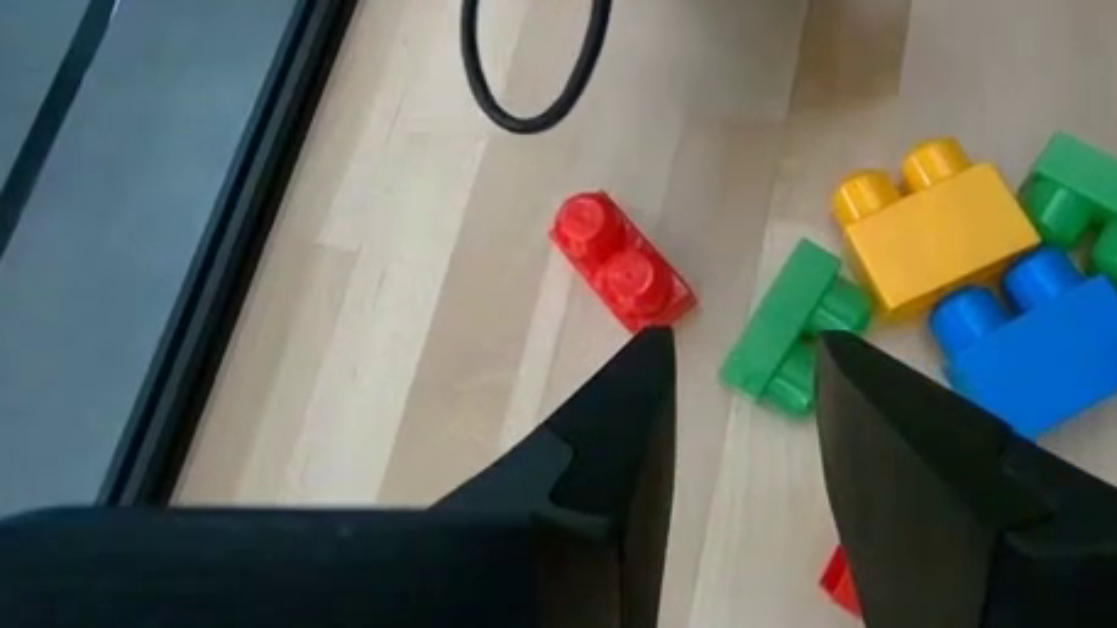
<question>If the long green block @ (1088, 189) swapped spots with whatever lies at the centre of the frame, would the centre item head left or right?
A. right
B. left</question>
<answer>A</answer>
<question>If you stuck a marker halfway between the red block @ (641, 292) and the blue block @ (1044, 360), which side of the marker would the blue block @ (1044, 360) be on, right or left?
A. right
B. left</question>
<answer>A</answer>
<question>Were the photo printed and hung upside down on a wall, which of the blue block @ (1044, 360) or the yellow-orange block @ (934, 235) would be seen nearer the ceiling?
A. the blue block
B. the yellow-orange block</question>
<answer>A</answer>
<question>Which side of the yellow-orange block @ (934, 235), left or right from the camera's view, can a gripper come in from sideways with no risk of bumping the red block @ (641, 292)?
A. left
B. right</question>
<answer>B</answer>
